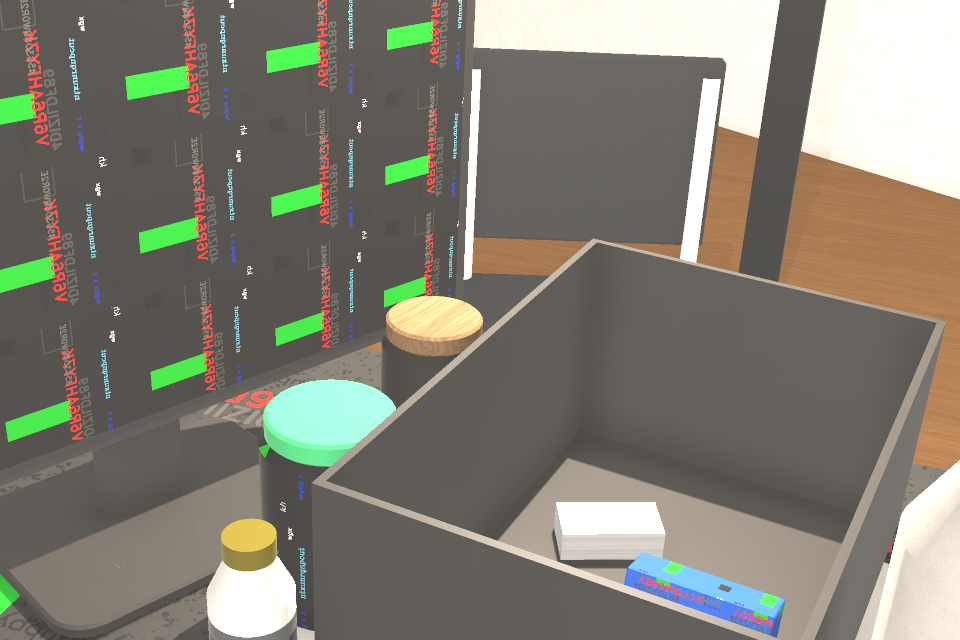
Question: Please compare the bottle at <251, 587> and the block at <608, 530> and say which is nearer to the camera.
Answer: The bottle

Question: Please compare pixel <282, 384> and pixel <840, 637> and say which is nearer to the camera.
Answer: Pixel <840, 637>

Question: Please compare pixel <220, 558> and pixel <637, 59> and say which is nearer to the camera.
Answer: Pixel <220, 558>

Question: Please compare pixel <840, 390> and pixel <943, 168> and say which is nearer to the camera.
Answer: Pixel <840, 390>

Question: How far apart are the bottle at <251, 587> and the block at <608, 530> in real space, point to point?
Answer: 11.2 inches

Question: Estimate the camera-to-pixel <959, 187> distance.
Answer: 153.0 inches

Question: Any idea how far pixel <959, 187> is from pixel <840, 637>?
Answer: 137.1 inches

